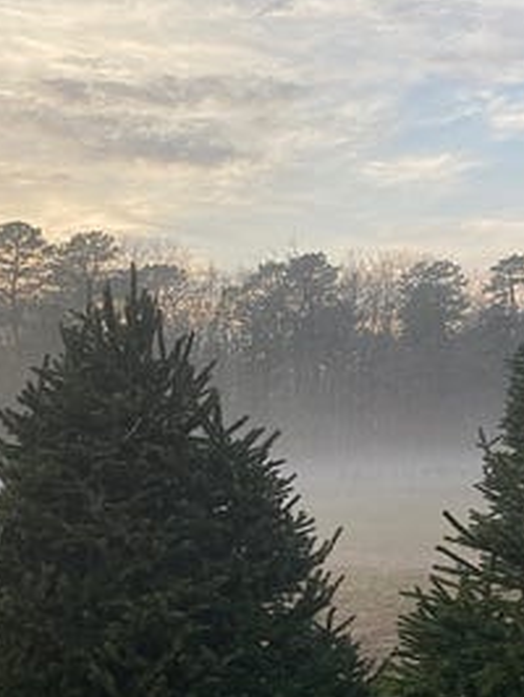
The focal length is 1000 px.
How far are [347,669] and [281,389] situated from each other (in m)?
59.4

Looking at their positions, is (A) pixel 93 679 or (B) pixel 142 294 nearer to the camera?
(A) pixel 93 679

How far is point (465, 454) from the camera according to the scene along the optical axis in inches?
2324

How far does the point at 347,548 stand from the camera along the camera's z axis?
102 feet

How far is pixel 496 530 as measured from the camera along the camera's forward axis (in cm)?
401

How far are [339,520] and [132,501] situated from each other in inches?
1406

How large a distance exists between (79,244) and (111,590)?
5725 centimetres

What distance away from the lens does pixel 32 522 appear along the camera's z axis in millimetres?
4954

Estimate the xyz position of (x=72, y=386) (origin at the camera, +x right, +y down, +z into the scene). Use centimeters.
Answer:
(-97, 21, 528)

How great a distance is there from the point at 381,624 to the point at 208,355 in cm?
4593

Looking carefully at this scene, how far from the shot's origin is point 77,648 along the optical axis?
180 inches

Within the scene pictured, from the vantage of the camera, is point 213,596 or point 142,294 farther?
point 142,294

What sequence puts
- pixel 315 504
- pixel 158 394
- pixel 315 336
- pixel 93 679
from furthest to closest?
1. pixel 315 336
2. pixel 315 504
3. pixel 158 394
4. pixel 93 679

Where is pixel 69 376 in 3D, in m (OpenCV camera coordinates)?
(-0.98, 0.16, 5.30)

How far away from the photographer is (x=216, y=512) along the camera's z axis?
519 cm

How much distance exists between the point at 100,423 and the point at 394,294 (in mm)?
69108

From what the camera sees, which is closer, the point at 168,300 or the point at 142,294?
the point at 142,294

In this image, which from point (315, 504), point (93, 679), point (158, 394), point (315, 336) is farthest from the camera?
point (315, 336)

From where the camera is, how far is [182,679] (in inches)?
180

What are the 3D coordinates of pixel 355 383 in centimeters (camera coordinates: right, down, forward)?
(600, 234, 6433)

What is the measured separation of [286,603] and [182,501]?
2.68 feet

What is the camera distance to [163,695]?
4.46m
